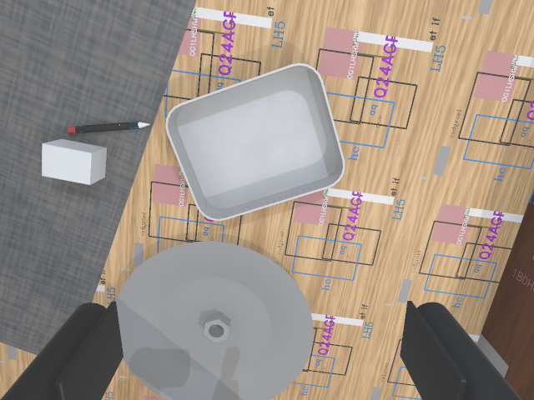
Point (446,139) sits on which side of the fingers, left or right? right
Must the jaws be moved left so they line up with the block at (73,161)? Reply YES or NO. YES
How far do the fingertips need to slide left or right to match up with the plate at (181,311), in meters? left 0.110 m
